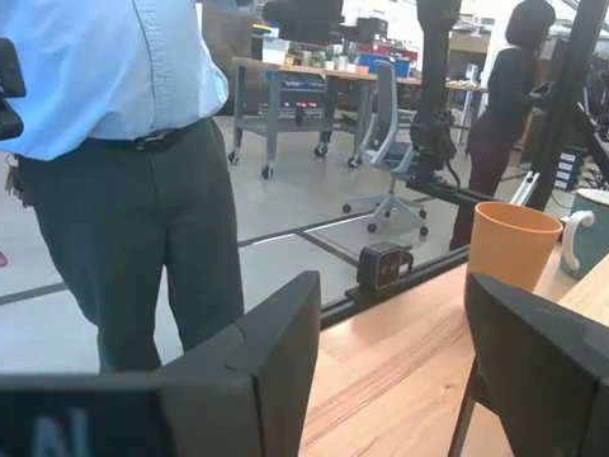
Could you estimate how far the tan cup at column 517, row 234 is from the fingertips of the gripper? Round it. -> Roughly 31 cm
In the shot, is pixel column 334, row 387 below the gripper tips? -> Yes
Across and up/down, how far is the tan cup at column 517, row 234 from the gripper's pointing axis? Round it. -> Right by 14 cm, then down by 8 cm
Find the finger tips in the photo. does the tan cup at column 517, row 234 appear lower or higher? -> Higher
